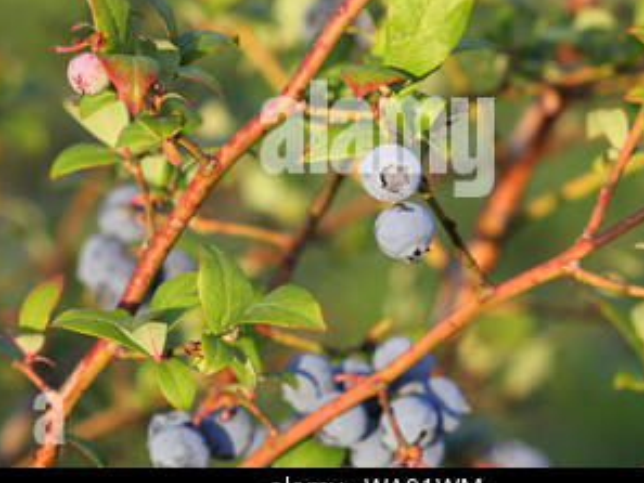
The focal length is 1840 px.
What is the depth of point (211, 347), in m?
0.37
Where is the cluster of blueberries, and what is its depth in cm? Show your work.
Pixel: (367, 419)
Edges: (282, 386), (458, 423)
Span in pixels = √((458 - 282)² + (423 - 386)²) = 180 px
Actual span ≈ 4.1 cm
Depth = focal length · actual span / span in pixels = 1840 · 4.1 / 180 = 41.9 cm
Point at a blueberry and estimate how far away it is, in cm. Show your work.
Pixel: (105, 267)
Edges: (98, 235), (111, 306)
Span in pixels = √((111 - 98)² + (306 - 235)²) = 72 px
Actual span ≈ 1.8 cm
Depth = focal length · actual span / span in pixels = 1840 · 1.8 / 72 = 46.0 cm
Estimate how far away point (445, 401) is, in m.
0.43
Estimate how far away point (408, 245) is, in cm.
37.1
